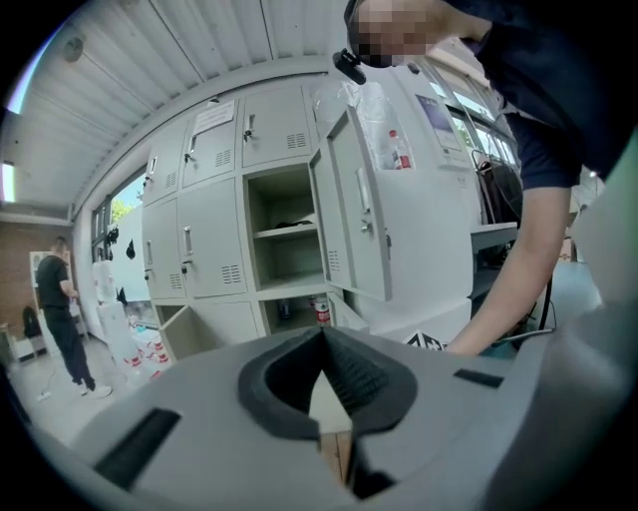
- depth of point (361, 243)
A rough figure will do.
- around 0.31 metres
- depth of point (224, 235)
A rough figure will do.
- around 0.47 metres
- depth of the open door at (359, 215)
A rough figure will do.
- around 0.30 metres
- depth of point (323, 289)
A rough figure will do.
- around 0.48 metres
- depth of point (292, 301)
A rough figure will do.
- around 0.83 metres
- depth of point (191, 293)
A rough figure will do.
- around 0.47 metres
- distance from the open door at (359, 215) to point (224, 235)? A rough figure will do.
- around 0.44 metres
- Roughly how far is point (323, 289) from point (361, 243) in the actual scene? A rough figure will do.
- around 0.23 metres
